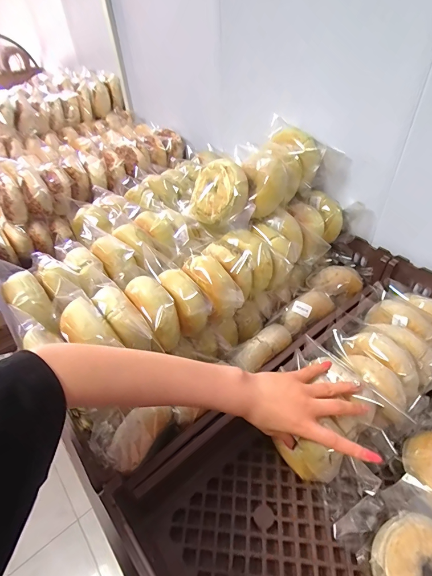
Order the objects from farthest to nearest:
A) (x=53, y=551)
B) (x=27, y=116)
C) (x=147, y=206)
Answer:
(x=53, y=551), (x=27, y=116), (x=147, y=206)

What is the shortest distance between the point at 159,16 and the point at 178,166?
1.570 feet

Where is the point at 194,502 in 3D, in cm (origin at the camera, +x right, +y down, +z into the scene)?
(-2.8, 27.8, 42.0)

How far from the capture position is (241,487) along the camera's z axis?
1.411ft

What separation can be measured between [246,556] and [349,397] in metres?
0.223

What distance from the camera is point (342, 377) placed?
0.424m

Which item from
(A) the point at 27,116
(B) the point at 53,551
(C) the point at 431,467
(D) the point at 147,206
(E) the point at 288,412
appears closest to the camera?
(E) the point at 288,412

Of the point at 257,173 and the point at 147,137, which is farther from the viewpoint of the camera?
the point at 147,137

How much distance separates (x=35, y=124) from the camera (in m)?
0.849

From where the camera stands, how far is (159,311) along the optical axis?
1.315ft

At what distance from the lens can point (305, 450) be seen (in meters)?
0.387

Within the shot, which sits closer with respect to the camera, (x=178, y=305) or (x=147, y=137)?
(x=178, y=305)

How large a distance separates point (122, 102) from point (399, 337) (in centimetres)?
92.2

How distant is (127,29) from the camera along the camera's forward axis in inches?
30.62

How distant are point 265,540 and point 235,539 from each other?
37 mm

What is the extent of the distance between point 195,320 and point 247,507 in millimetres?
248

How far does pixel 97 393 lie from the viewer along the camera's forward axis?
0.298m

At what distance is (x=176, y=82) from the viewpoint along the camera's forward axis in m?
1.021

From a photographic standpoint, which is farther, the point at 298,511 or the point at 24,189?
the point at 24,189

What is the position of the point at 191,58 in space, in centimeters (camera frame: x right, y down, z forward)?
(-7.6, -72.0, 101.7)

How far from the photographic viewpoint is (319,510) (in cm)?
41.5

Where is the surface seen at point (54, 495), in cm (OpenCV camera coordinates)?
(-61.2, 79.0, 123.2)

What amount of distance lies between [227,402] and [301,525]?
208mm
